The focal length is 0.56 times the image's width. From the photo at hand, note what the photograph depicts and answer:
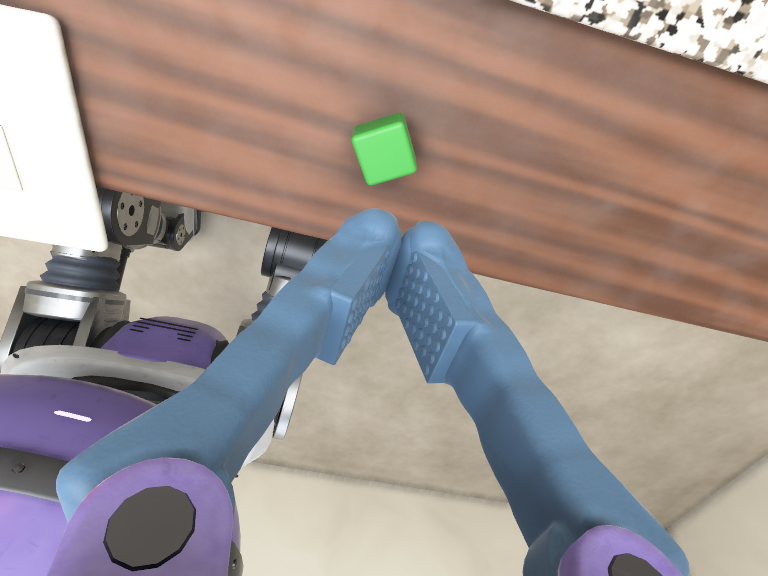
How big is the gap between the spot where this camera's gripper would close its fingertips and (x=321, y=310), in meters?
0.05

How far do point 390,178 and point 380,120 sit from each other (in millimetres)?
32

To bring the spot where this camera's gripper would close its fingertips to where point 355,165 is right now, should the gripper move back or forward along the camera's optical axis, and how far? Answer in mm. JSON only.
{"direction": "forward", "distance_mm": 130}

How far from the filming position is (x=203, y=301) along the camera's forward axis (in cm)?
128.5

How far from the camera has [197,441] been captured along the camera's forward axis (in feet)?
0.21

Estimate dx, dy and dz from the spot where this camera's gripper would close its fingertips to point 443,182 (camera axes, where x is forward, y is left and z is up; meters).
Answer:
(0.136, -0.034, 0.054)

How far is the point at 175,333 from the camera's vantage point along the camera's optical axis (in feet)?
2.30

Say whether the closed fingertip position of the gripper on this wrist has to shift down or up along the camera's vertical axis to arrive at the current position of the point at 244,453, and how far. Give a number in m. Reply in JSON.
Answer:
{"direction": "down", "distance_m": 0.039}

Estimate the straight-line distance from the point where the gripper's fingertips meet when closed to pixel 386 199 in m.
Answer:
0.15

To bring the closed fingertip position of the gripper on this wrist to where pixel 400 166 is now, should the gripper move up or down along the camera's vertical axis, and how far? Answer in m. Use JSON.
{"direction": "up", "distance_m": 0.057}

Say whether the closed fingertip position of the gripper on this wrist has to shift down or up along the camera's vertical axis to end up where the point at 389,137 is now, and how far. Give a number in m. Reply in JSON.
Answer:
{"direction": "up", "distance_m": 0.069}

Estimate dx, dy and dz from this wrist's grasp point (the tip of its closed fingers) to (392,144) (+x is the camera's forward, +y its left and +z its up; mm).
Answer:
(100, -2, 66)

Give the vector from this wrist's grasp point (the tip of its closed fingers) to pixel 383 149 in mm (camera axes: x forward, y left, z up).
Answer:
(102, 3, 64)

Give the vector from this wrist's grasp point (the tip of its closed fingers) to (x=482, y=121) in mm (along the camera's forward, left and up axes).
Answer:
(113, -53, 84)

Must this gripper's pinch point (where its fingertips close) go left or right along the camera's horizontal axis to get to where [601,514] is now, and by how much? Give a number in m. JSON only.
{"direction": "right", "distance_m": 0.032}

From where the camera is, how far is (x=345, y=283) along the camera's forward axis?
0.325 ft

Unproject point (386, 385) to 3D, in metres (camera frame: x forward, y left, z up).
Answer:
(1.486, -0.008, -0.330)

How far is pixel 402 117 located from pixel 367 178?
0.123 feet

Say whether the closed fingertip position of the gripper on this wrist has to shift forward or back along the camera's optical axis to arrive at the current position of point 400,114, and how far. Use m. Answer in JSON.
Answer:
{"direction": "forward", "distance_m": 0.105}

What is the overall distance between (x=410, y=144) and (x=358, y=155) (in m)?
0.03
